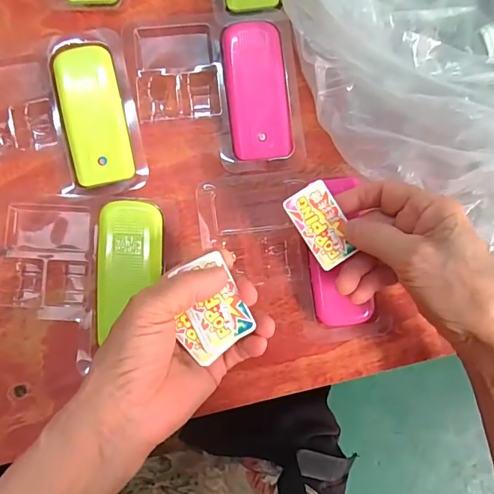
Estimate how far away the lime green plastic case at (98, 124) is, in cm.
31.9
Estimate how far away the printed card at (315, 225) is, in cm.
27.2
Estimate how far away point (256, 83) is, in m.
0.315
